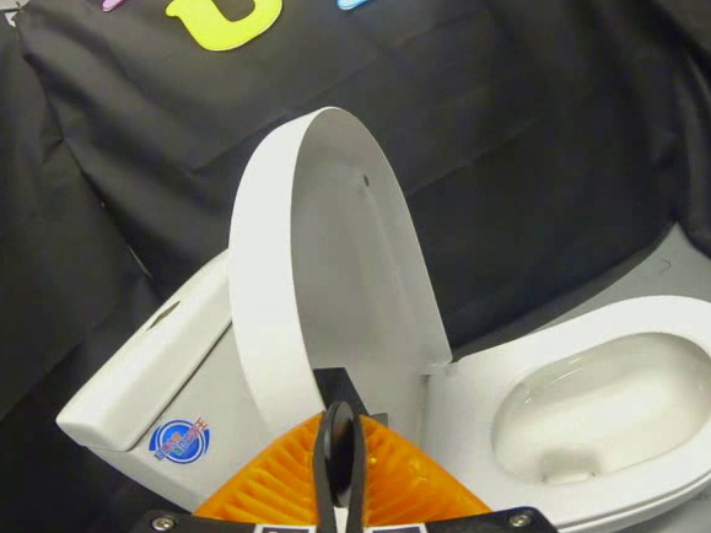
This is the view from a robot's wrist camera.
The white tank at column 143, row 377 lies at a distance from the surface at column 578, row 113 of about 1209 millimeters.
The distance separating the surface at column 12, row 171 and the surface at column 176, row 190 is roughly 513 millimeters.
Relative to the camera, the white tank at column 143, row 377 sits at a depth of 267 millimeters.
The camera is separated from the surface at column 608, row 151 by 984 millimeters.
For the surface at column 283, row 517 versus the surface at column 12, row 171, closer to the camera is the surface at column 283, row 517.
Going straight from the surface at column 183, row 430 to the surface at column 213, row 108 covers 981 millimeters.
